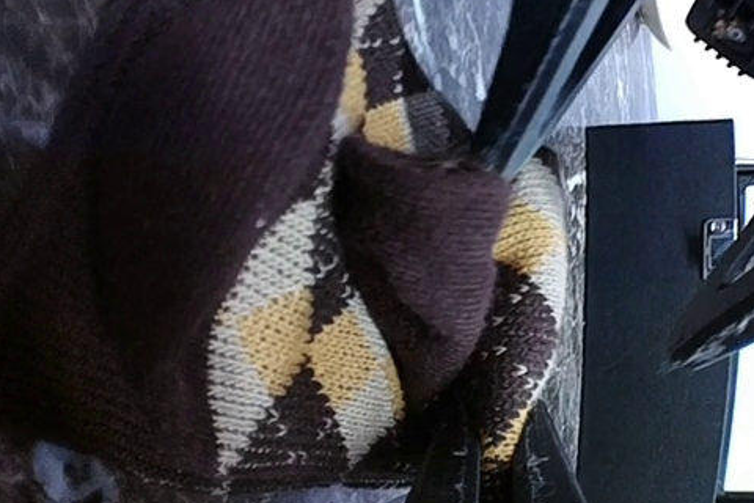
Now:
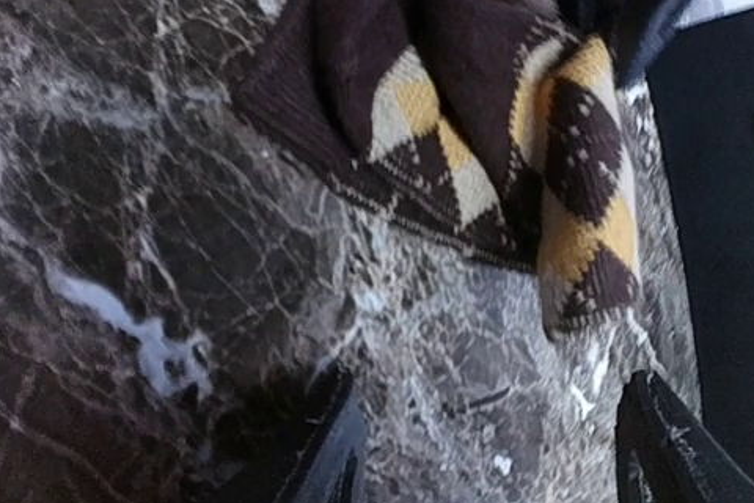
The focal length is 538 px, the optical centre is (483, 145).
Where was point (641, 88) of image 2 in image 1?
[580, 178]
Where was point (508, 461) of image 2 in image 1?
out of view
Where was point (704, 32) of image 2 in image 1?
[658, 132]
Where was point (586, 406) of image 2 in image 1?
hidden
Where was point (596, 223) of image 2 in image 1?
moved
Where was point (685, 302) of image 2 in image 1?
[578, 395]
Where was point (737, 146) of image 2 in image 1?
[664, 255]
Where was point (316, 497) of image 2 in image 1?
on the gripper
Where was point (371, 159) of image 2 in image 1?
moved
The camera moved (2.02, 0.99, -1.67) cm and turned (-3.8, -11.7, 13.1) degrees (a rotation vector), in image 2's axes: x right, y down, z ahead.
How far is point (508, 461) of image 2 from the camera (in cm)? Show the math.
Same point in image 1: out of view, so can't triangulate
Depth by eye ≈ 13.1 cm
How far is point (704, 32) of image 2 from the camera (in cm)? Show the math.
Same point in image 1: (658, 132)
Lens distortion: too large to triangulate
Depth by eye ≈ 25.0 cm
